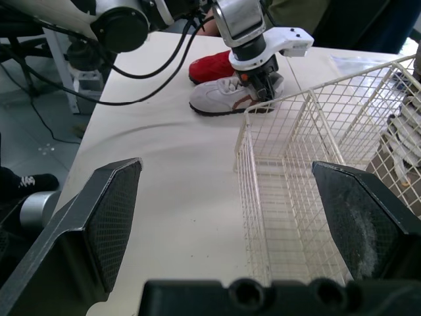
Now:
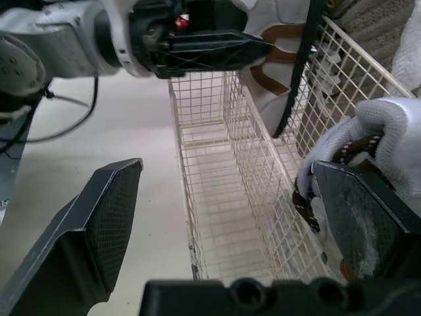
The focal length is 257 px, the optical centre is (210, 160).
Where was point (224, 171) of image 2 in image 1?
[281, 209]
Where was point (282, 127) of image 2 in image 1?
hidden
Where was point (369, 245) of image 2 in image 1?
on the gripper
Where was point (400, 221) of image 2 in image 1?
on the gripper
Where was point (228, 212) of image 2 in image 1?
[282, 253]
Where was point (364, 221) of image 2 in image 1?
on the gripper
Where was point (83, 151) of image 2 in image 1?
[145, 159]
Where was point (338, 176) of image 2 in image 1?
on the gripper
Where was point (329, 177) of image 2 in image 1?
on the gripper
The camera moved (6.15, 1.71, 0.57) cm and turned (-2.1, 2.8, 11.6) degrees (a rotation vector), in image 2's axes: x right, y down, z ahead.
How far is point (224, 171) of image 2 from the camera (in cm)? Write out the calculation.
Match in image 1: (281, 209)
Lens distortion: small
With the camera's turn undone = (281, 209) rotated by (2.1, -2.8, -11.6) degrees = (275, 185)
Parallax in x = 275 − 224 = 51 px
Pixels from centre = 275 − 210 = 65 px
Depth = (focal length × move right − pixels from centre × move ahead) / parallax = (257 × 6.15 − 65 × 0.57) / 51 = (1580.55 − 37.05) / 51 = 1543.5 / 51 = 30.3 cm
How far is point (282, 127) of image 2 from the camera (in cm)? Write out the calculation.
Match in image 1: hidden, so can't triangulate
Depth ≈ 27.0 cm
